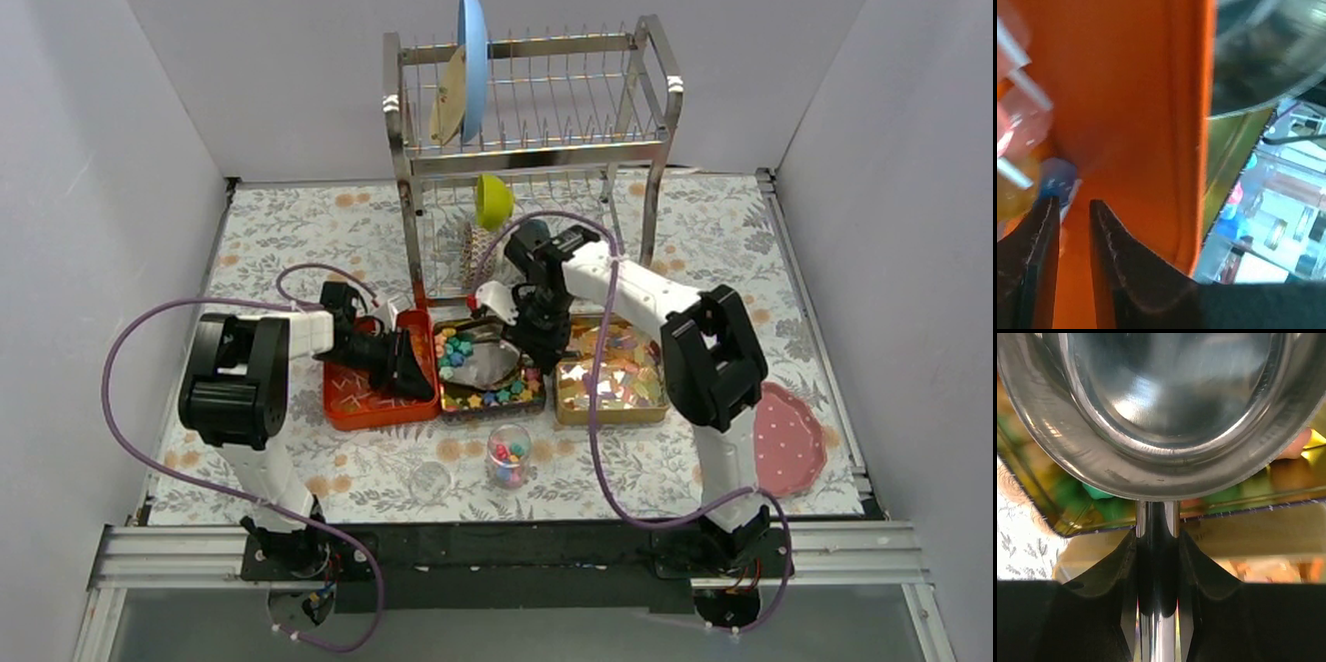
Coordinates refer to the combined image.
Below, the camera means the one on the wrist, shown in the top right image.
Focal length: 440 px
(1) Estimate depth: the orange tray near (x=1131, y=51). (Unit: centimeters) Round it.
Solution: Looks like 11 centimetres.
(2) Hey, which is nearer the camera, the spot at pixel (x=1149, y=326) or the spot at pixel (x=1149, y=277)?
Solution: Closer: the spot at pixel (x=1149, y=326)
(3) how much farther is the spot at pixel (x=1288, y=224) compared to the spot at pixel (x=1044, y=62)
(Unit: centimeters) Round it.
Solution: The spot at pixel (x=1288, y=224) is 15 centimetres farther back.
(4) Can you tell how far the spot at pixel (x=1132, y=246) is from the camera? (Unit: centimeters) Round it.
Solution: It's about 10 centimetres away.
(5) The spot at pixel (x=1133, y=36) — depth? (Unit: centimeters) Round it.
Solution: The camera is 11 centimetres from the spot at pixel (x=1133, y=36).
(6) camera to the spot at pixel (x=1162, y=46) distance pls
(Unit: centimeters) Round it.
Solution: Somewhere near 10 centimetres.
